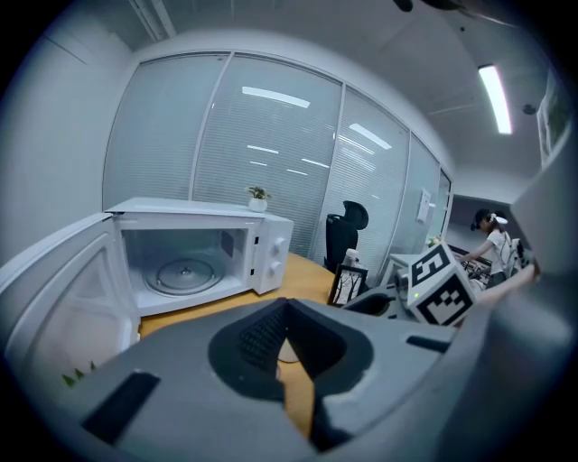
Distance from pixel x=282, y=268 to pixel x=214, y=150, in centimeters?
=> approx. 99.1 centimeters
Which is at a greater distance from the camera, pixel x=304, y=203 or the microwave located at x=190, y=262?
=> pixel x=304, y=203
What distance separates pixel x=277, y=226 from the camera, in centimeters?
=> approx. 37.8 centimeters
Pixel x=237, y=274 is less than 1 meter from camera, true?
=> yes
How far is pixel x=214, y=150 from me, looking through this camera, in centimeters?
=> approx. 85.5 centimeters
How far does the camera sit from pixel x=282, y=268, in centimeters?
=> approx. 44.5 centimeters
